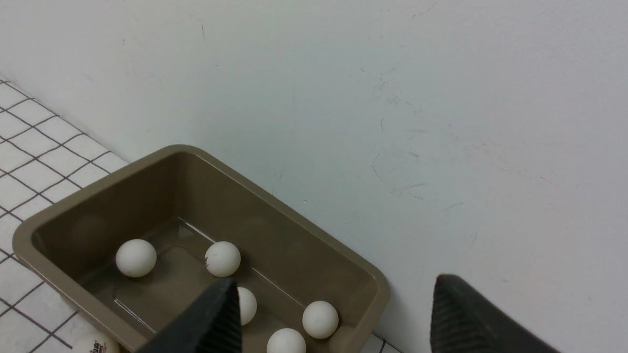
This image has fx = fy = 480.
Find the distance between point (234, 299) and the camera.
10.7 cm.

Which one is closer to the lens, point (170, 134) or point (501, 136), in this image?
Point (501, 136).

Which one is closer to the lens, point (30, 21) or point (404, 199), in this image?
Point (404, 199).

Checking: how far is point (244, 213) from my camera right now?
55.3 cm.

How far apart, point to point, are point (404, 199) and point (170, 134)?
30.1 cm.

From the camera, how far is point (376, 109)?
44.9 cm.

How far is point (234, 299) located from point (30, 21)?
66.1 cm.

